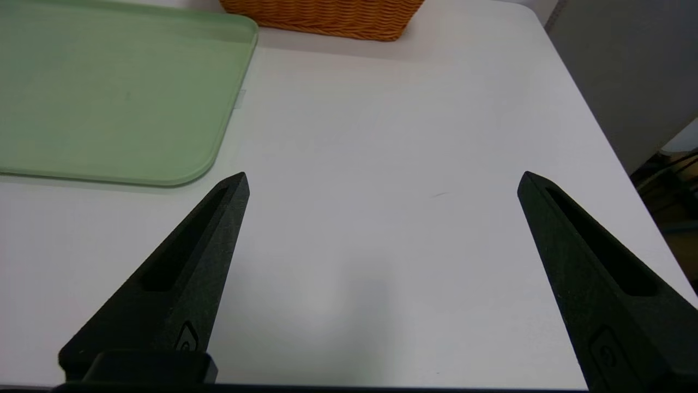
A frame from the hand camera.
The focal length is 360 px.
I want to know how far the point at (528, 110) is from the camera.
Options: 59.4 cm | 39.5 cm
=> 39.5 cm
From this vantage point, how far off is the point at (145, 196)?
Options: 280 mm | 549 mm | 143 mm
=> 280 mm
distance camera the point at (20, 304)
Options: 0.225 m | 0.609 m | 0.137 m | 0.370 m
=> 0.225 m
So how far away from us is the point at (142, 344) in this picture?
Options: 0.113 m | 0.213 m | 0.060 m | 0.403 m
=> 0.060 m
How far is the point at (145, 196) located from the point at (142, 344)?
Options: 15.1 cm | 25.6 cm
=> 25.6 cm
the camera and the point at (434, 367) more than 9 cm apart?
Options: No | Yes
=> Yes
